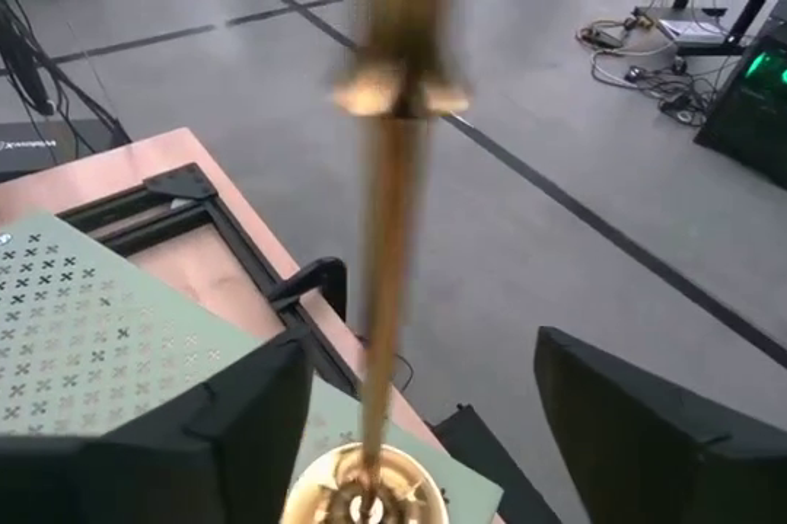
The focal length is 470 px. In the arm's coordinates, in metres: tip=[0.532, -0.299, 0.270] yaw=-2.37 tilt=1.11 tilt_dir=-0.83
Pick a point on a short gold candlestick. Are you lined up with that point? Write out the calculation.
Short gold candlestick: pixel (357, 501)
Spot straight below the gripper: (391, 496)
Offset right in the image ≈ -0.014 m
Offset up in the image ≈ -0.002 m
Image right, in the arm's axes = (cos(yaw), sin(yaw)) = (cos(-2.37), sin(-2.37)) = (-0.717, -0.697)
Image up, in the arm's axes = (-sin(yaw), cos(yaw)) = (0.697, -0.717)
Move = offset right × image right + offset up × image up = -0.014 × (-0.717, -0.697) + (-0.002) × (0.697, -0.717) = (0.009, 0.011) m
Goal = tip + move = (0.532, -0.299) + (0.009, 0.011) = (0.541, -0.288) m
Length of the move = √(0.009² + 0.011²) = 0.014 m
Lined up (within 0.02 m)? 0.014 < 0.02, so yes
